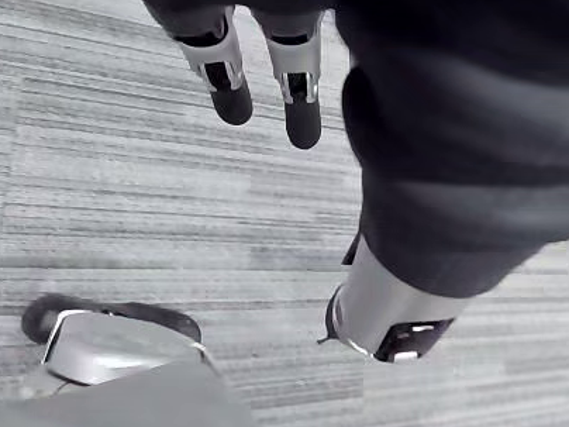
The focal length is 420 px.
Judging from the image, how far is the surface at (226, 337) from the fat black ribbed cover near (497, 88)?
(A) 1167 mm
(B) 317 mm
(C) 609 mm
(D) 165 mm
C

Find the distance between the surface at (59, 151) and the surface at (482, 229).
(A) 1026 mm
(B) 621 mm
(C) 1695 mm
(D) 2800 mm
B

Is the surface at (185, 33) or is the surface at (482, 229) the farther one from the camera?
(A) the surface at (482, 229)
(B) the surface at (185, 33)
B

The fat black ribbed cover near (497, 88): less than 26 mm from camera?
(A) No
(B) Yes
A

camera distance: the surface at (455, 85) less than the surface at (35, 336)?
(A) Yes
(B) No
A

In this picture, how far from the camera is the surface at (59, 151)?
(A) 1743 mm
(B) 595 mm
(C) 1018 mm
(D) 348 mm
B

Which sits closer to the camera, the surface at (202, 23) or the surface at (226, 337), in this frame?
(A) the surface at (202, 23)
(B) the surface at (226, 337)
A

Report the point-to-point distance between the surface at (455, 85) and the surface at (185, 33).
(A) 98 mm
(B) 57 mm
A

